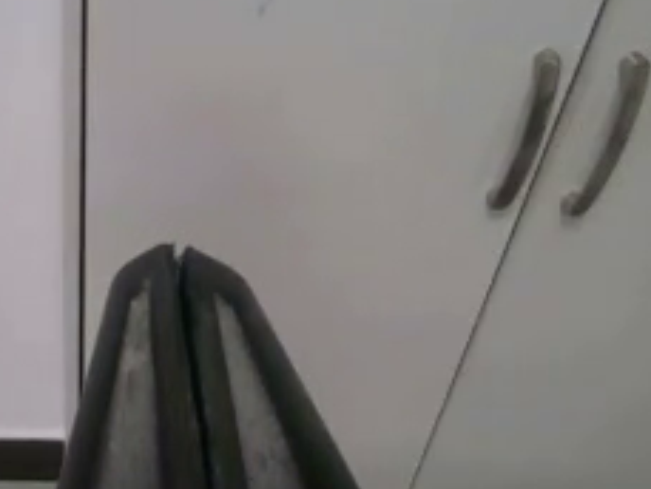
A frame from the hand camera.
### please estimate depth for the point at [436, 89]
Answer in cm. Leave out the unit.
42.8

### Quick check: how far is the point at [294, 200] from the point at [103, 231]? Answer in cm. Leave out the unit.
9.1

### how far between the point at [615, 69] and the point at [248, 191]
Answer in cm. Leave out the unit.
16.4

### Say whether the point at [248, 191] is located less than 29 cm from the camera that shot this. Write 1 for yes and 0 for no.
0

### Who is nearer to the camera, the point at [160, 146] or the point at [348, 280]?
point at [160, 146]

